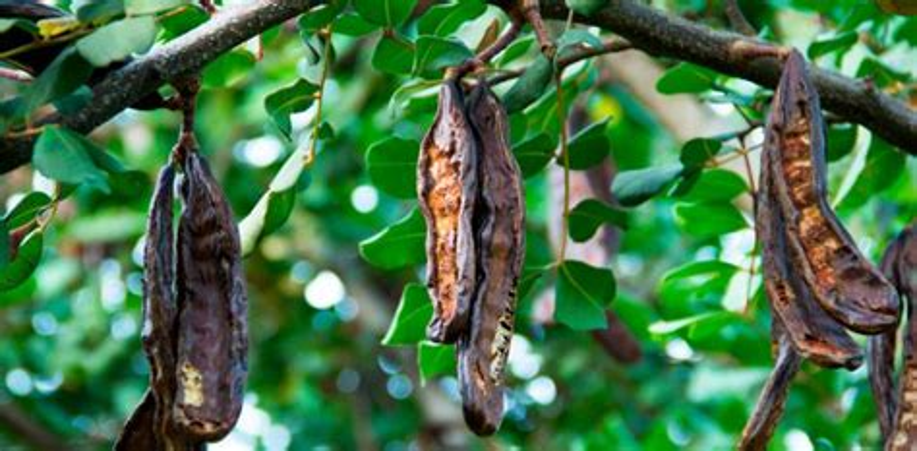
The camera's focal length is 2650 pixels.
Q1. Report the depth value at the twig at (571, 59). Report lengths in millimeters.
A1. 1203 mm

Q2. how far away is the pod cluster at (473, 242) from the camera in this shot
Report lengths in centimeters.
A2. 105.7 cm

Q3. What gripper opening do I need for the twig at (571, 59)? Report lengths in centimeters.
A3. 0.4 cm

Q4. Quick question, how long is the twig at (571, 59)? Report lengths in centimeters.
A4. 6.7 cm

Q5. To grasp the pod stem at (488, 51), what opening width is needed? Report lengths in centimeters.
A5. 0.5 cm

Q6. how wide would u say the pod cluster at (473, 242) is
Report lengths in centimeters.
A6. 3.9 cm

